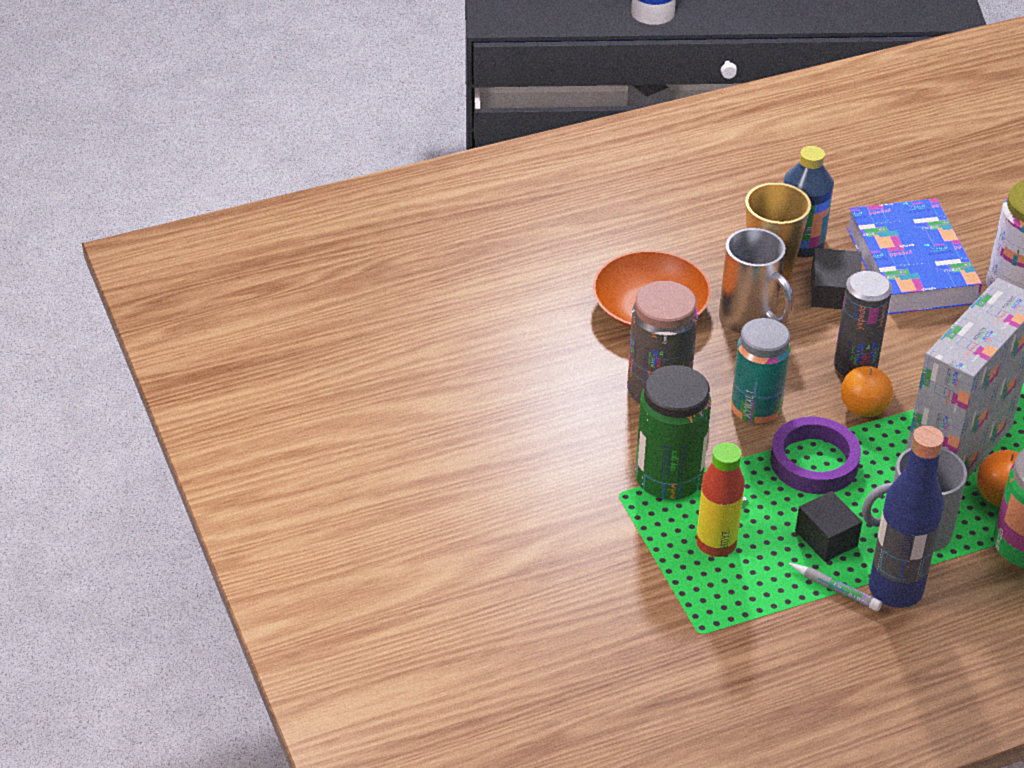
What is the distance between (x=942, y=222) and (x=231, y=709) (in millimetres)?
1274

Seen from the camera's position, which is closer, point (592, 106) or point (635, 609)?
point (635, 609)

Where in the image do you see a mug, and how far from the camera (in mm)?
[753,279], 2429 mm

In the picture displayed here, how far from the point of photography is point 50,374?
11.680ft

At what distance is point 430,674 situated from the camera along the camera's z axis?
2.10m

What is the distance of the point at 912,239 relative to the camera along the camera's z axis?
8.444 ft

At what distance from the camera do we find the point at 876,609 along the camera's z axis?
7.095 feet

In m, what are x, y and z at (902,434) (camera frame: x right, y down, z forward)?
(0.457, 0.059, 2.365)

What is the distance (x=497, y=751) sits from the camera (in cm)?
203.4

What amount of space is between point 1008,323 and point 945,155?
23.82 inches

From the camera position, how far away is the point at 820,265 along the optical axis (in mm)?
2530

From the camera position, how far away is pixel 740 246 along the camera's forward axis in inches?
97.56

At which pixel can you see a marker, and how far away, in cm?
[839, 587], 218.0 cm

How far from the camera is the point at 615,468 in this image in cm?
232.2

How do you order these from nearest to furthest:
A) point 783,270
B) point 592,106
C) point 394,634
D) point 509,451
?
point 394,634 < point 509,451 < point 783,270 < point 592,106

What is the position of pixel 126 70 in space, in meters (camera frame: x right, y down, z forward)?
(-0.806, -0.656, 4.231)

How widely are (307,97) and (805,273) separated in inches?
72.28

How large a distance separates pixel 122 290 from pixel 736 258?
767 millimetres

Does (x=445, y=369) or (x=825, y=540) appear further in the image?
(x=445, y=369)
